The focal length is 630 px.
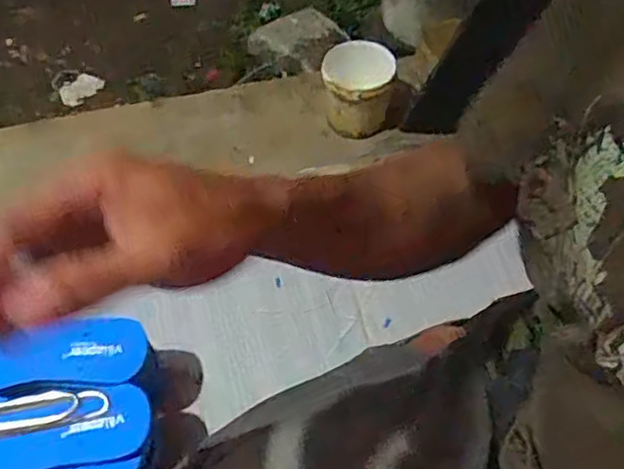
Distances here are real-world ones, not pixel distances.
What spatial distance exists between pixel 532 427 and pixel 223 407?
0.42m

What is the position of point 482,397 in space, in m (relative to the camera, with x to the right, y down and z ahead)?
(0.132, 0.127, 0.489)

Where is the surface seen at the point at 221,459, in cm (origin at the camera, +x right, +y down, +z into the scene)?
(-6.6, 16.4, 46.1)

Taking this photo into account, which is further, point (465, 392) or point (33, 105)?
point (33, 105)

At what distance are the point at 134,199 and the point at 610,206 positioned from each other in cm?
20.2

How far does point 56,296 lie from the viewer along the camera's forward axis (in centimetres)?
21.4

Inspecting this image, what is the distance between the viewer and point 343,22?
154.6 cm

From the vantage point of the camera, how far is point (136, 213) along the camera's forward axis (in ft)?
0.77

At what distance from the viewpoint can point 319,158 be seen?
3.635ft

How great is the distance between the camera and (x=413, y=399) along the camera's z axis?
497 millimetres

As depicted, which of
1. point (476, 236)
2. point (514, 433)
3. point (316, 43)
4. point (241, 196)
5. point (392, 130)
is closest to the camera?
point (241, 196)

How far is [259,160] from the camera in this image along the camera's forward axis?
110.9cm

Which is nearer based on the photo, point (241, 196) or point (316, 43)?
point (241, 196)

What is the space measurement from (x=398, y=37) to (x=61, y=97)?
2.562ft

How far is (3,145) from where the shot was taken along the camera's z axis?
1.11 m

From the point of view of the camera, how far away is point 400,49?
144.1cm

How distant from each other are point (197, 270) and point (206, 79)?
48.99 inches

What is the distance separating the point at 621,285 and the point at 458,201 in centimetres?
13.1

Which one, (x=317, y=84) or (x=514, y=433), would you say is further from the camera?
(x=317, y=84)

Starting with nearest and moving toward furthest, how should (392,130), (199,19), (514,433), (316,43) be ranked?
1. (514,433)
2. (392,130)
3. (316,43)
4. (199,19)

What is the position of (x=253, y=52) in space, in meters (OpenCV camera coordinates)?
(-0.131, -0.411, 1.425)

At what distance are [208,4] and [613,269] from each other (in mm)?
1527

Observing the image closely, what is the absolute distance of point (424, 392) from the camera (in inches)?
19.65
